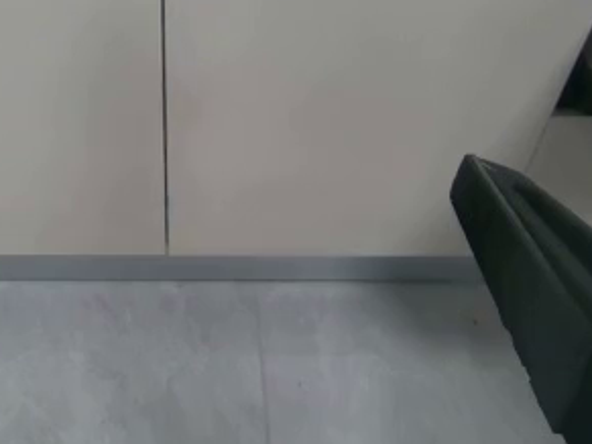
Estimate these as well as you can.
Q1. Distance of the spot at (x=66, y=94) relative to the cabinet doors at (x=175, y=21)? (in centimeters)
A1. Roughly 14 centimeters in a straight line.

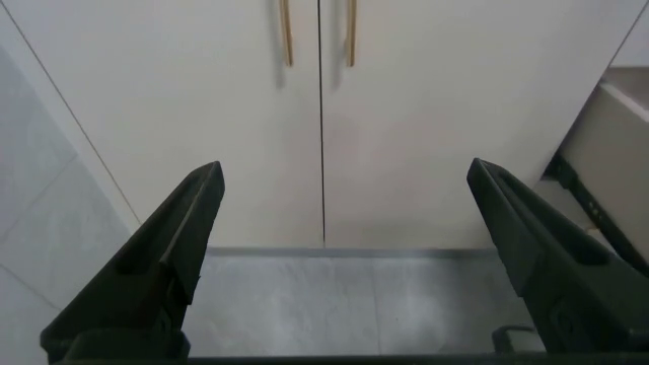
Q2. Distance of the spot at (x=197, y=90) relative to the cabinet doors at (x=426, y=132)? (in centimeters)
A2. Roughly 37 centimeters in a straight line.

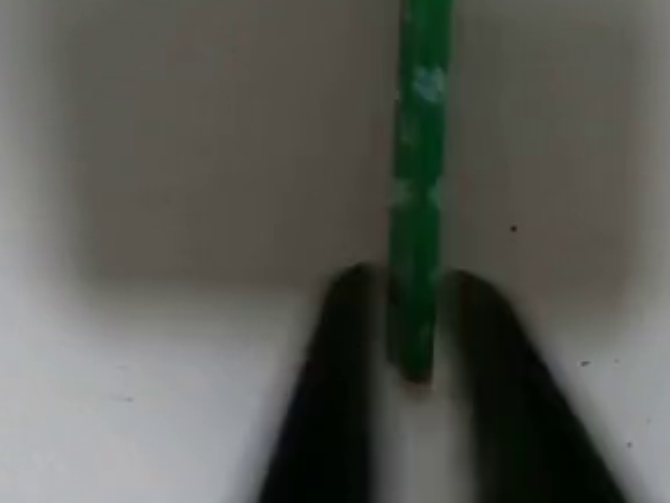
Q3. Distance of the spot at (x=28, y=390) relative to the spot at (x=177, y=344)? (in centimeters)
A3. Roughly 3 centimeters in a straight line.

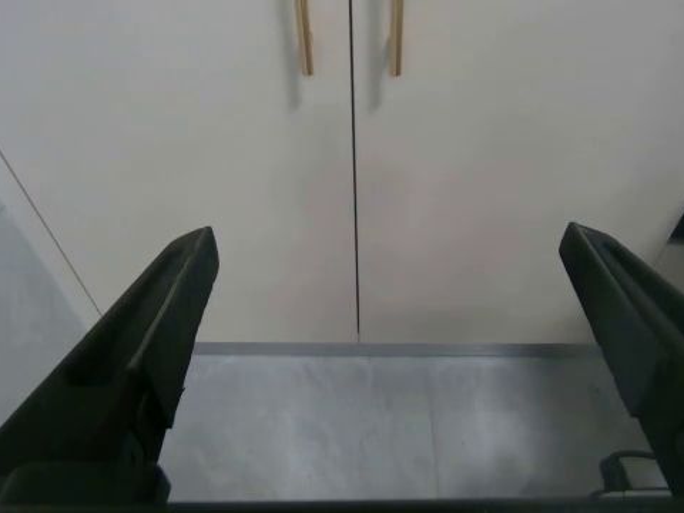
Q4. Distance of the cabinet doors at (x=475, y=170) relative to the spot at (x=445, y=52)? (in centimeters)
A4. Roughly 14 centimeters in a straight line.

